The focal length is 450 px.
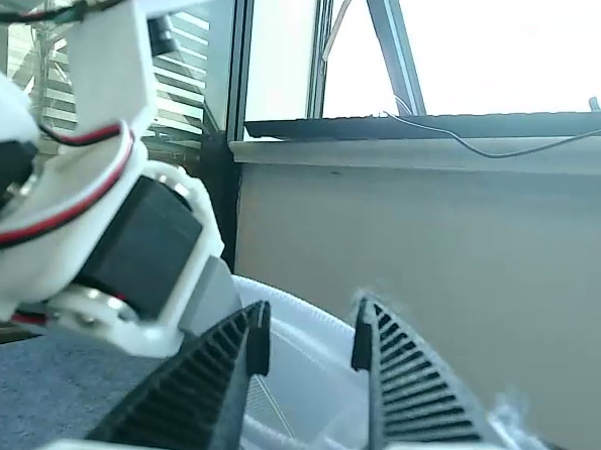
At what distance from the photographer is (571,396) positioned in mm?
395

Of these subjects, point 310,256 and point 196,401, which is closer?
point 196,401

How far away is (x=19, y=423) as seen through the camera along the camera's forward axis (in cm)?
38.1

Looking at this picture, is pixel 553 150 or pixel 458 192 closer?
pixel 553 150

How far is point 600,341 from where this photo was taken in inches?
14.70

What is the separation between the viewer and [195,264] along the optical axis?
12.7cm

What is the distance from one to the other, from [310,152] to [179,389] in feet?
1.614

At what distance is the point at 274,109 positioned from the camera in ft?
2.411

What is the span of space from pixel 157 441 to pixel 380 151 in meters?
0.439

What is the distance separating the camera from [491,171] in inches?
15.80

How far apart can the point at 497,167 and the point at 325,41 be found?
492 mm

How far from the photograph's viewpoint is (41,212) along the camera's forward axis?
3.96 inches

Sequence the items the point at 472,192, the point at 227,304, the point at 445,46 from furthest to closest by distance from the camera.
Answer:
the point at 445,46
the point at 472,192
the point at 227,304

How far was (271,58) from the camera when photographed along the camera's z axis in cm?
71.8

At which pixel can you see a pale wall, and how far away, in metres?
(426, 248), 0.479 metres

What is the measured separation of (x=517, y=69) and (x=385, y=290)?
0.520 m

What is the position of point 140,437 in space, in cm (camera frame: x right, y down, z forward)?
(-2.7, 3.6, 7.8)

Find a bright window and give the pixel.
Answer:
(457,45)

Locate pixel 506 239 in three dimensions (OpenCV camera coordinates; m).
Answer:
(0.190, 0.014, 0.419)
